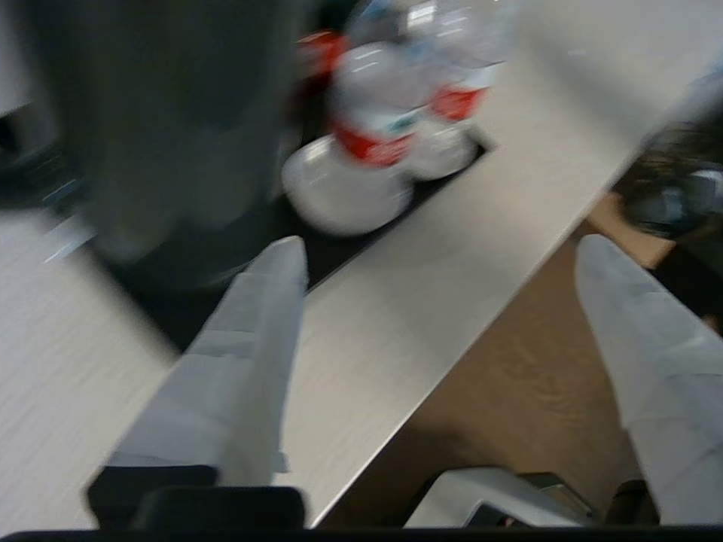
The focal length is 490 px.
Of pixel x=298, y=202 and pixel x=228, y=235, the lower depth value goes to pixel x=228, y=235.
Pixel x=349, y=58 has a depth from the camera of 32.3 cm.
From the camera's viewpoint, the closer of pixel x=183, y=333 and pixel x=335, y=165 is pixel x=183, y=333.
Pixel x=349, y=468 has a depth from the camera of 33.0 cm.
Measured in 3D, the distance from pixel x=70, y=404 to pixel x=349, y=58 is 28.1 cm.
